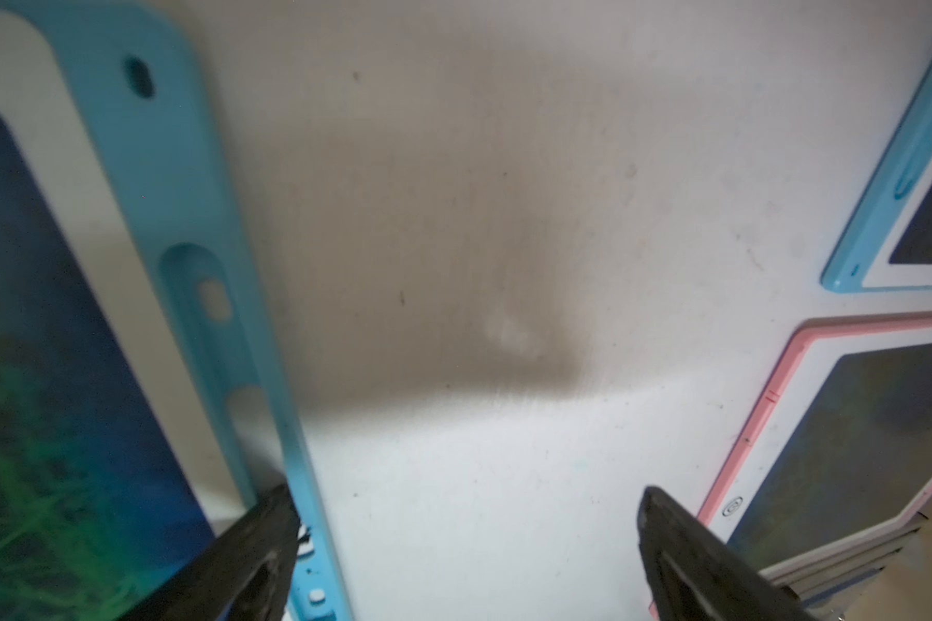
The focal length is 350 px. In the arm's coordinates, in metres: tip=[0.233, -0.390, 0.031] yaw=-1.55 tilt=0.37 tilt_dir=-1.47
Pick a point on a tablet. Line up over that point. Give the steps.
Tablet: pixel (851, 443)
Spot straight below the gripper: (450, 461)
Offset right in the image ≈ 0.229 m
Offset up in the image ≈ -0.061 m, ignoring height (the point only appears above the landing spot because of the viewpoint)
Image right, in the arm's axes = (cos(yaw), sin(yaw)) = (cos(-1.55), sin(-1.55)) = (0.021, -1.000)
Image up, in the arm's axes = (-sin(yaw), cos(yaw)) = (1.000, 0.021)
Move = offset right · image right + offset up · image up = 0.229 · (0.021, -1.000) + (-0.061) · (1.000, 0.021) = (-0.056, -0.230) m
Goal = tip + move = (0.233, -0.390) + (-0.056, -0.230) = (0.177, -0.620) m
Distance to move = √((-0.056)² + (-0.230)²) = 0.237 m
Lined up already (within 0.02 m)? 0.237 ≥ 0.02, so no
